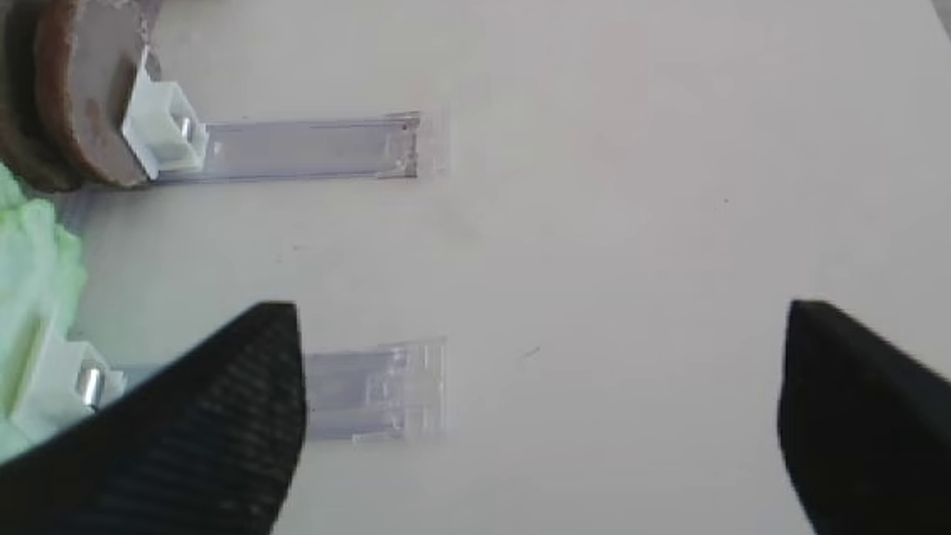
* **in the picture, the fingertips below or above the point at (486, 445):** above
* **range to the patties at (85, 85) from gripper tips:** 23.1 centimeters
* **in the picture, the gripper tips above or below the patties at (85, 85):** below
